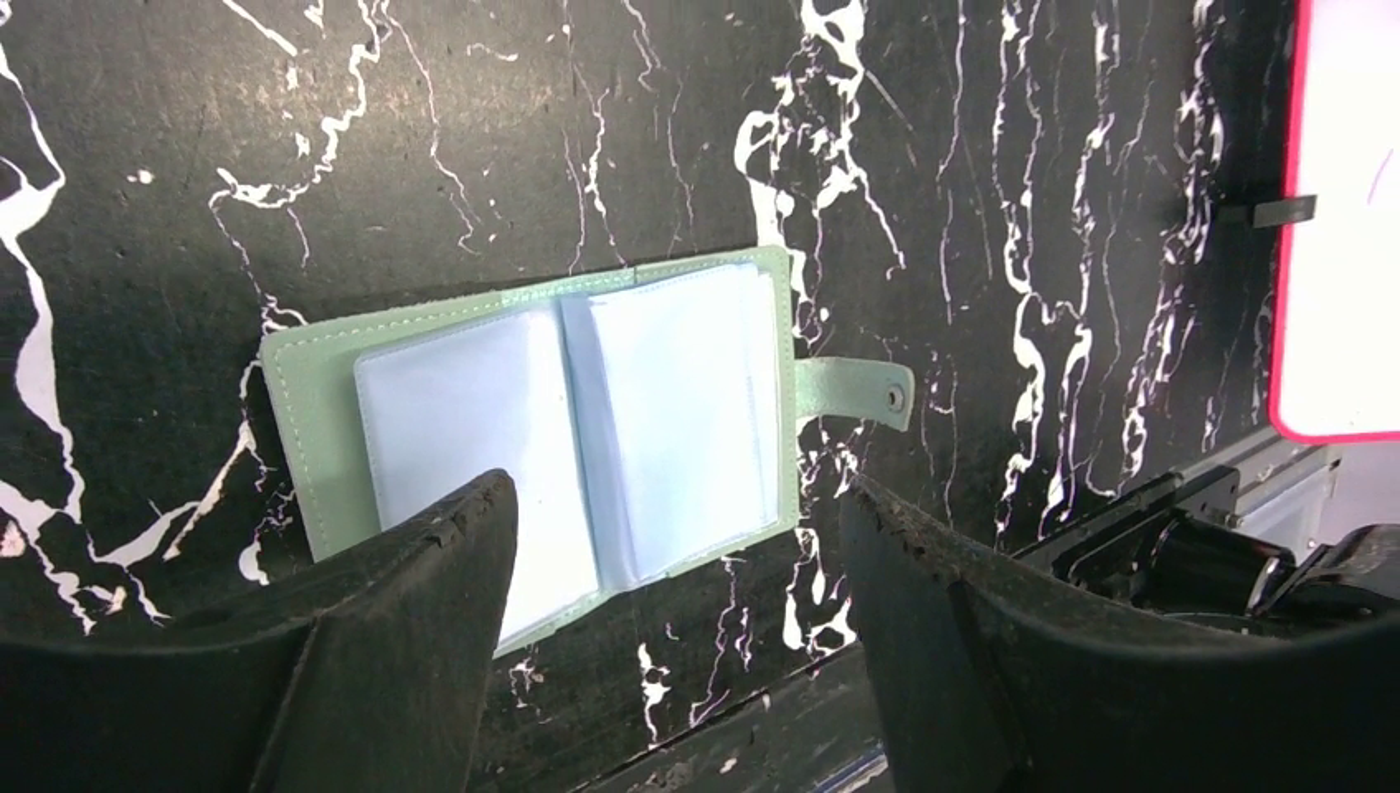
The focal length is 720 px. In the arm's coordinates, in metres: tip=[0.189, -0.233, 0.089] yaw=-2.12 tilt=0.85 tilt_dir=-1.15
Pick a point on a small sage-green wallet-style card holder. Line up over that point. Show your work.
Small sage-green wallet-style card holder: at (614, 384)
Going straight down, the gripper lands at: (550, 424)
Gap right in the image ≈ 0.017 m
Gap up in the image ≈ 0.010 m
Image right, in the arm's axes = (cos(yaw), sin(yaw)) = (cos(-2.12), sin(-2.12)) = (-0.522, -0.853)
Image up, in the arm's axes = (-sin(yaw), cos(yaw)) = (0.853, -0.522)
Move = gap right × image right + gap up × image up = 0.017 × (-0.522, -0.853) + 0.010 × (0.853, -0.522) = (0.000, -0.020) m
New position = tip + move = (0.189, -0.233) + (0.000, -0.020) = (0.189, -0.253) m
Length of the move = √(0.000² + (-0.020)²) = 0.02000 m
Lined up before moving (within 0.02 m)? 0.02000 ≥ 0.02, so no
